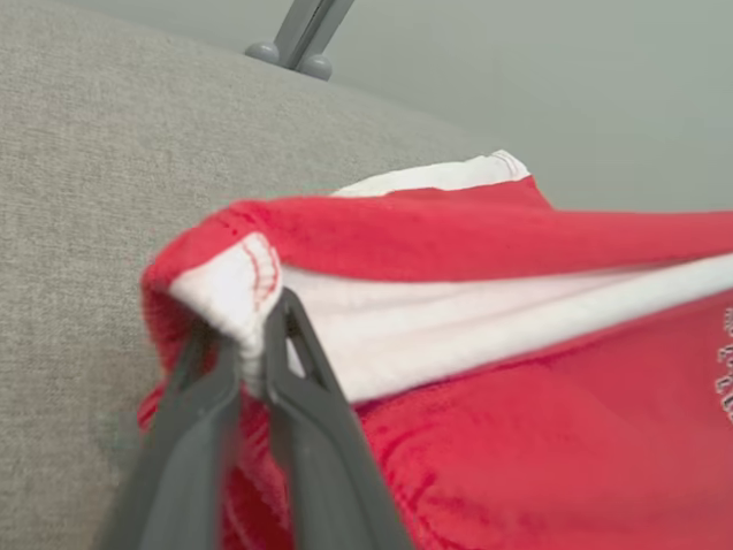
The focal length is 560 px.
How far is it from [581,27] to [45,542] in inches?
31.06

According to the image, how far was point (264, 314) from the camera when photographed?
0.298ft

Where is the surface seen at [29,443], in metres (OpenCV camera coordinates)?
(-0.080, 0.041, 0.124)

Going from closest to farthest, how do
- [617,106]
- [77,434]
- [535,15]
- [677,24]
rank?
[77,434] → [535,15] → [677,24] → [617,106]

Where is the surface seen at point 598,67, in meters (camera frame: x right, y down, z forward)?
(0.303, -0.274, 0.798)

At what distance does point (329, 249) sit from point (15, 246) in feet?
0.33

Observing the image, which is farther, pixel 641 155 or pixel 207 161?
pixel 641 155

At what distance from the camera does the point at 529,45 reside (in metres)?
0.74

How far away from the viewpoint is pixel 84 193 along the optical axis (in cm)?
17.9

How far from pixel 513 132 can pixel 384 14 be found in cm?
29.4

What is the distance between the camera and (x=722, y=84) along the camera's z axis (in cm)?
89.0

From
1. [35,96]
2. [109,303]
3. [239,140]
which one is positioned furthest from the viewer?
[239,140]

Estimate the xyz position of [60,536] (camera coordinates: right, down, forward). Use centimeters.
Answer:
(-6.8, 5.9, 11.8)

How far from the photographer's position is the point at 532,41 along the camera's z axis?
73.1 cm

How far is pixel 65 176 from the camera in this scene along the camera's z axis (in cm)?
18.0

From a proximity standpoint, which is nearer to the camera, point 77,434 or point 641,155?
point 77,434

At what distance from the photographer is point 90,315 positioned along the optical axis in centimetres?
15.3

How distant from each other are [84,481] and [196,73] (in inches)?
8.36

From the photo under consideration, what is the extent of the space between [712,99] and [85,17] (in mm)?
923

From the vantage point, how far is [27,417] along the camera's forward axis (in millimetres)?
127

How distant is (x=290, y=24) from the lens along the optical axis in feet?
2.01

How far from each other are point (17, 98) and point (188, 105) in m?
0.08

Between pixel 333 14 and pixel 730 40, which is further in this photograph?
pixel 730 40
